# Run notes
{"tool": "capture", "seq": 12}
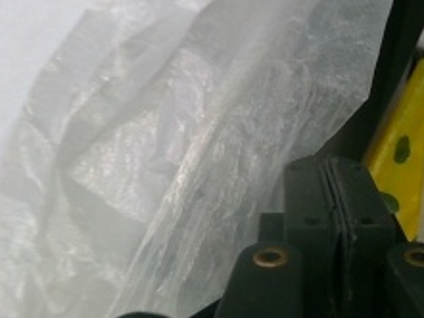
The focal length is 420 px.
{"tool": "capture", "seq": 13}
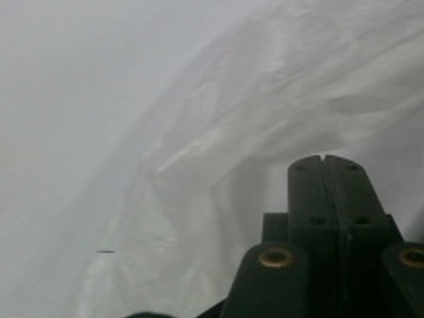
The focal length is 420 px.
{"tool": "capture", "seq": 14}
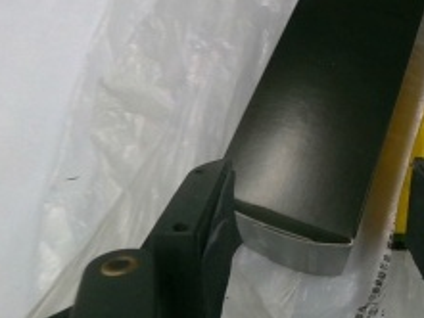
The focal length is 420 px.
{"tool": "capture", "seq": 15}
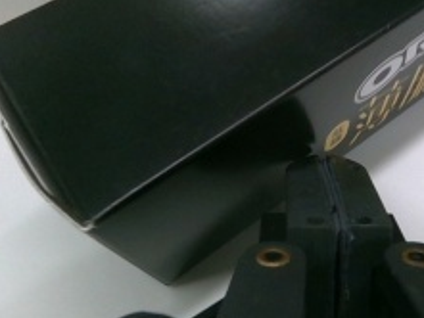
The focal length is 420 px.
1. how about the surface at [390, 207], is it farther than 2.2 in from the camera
yes
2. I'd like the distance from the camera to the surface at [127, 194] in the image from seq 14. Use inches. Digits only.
7.5
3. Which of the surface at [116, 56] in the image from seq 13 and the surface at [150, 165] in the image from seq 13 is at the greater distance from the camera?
surface at [116, 56] in the image from seq 13
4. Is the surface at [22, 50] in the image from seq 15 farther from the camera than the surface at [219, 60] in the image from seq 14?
no
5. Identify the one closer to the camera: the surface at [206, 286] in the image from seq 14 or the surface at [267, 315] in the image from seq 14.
surface at [206, 286] in the image from seq 14
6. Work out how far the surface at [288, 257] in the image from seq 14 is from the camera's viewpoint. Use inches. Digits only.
5.9
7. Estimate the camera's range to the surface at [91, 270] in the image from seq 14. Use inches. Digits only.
2.8
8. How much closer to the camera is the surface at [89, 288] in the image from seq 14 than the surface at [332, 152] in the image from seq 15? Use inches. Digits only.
1.4
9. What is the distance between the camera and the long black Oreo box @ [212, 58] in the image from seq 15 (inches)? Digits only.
2.8
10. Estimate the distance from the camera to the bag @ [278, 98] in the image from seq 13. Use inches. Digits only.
7.3
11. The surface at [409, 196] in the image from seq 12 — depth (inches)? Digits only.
6.2
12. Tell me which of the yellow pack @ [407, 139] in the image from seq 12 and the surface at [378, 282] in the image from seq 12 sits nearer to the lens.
surface at [378, 282] in the image from seq 12
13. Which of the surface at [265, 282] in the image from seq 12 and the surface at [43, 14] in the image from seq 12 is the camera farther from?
surface at [43, 14] in the image from seq 12
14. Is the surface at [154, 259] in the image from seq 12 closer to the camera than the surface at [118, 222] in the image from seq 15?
no
